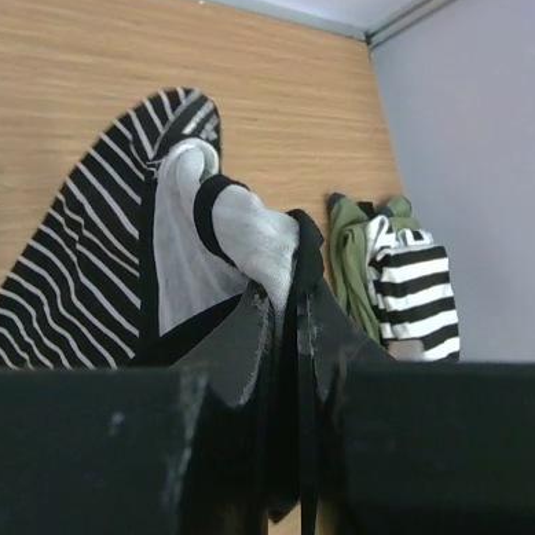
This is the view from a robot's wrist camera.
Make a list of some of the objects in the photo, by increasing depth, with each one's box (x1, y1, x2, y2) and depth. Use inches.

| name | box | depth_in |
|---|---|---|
| green cloth | [329, 194, 421, 342] | 27.3 |
| folded striped cloth | [367, 216, 461, 360] | 28.2 |

